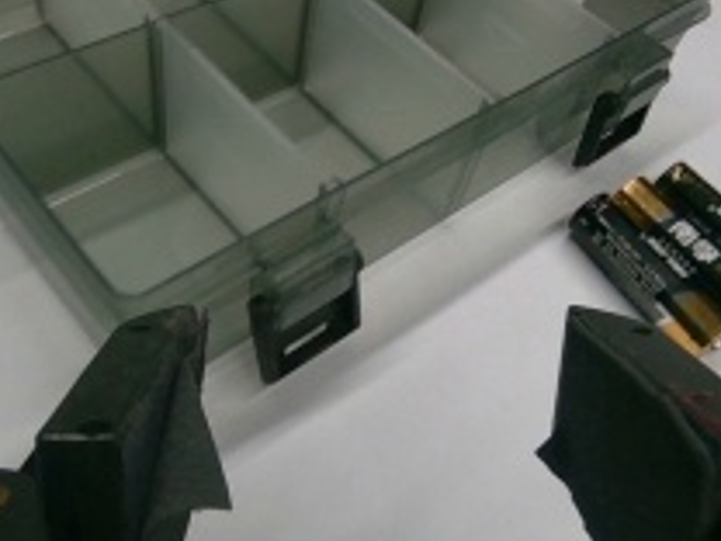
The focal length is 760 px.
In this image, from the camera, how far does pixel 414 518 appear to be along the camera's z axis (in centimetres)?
15.7

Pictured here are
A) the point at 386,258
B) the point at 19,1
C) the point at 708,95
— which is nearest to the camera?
the point at 386,258

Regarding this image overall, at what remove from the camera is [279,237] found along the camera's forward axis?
0.476 ft

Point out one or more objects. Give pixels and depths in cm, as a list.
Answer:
- batteries [695,254]: 20.2 cm

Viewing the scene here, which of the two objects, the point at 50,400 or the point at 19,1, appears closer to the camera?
the point at 50,400

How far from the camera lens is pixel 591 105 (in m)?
0.215

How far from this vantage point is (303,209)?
0.145 meters

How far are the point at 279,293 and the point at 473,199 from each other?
81mm

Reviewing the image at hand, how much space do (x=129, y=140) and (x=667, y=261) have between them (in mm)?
141

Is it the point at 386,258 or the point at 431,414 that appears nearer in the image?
the point at 431,414

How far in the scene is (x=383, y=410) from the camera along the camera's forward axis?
0.171 metres

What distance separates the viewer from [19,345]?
0.163 metres

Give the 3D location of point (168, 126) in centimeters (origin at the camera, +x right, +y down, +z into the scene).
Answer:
(-5.0, -3.7, 19.4)

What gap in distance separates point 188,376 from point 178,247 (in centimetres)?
10.4

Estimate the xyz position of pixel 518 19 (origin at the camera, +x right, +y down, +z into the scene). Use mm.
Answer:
(44, -70, 221)

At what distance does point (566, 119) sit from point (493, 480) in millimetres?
102

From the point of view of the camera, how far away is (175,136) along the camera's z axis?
7.66 inches

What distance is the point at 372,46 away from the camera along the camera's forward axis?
19.7 cm
